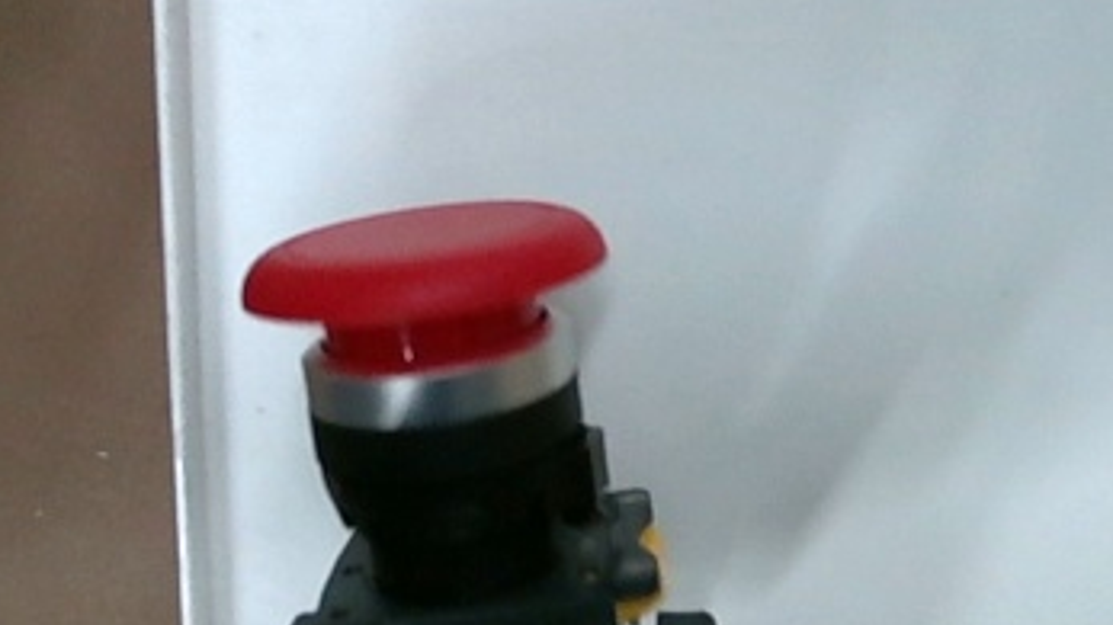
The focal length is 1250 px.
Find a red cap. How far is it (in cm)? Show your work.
Pixel: (431, 286)
Endpoints: (255, 312), (598, 263)
Size in pixels = √((598 - 255)² + (312 - 263)²) = 346 px
Real size ≈ 4.2 cm
Depth = focal length · real size / size in pixels = 1250 · 4.2 / 346 = 15.2 cm
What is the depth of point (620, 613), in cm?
14.1
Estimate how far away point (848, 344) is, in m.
0.242
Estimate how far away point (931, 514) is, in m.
0.250
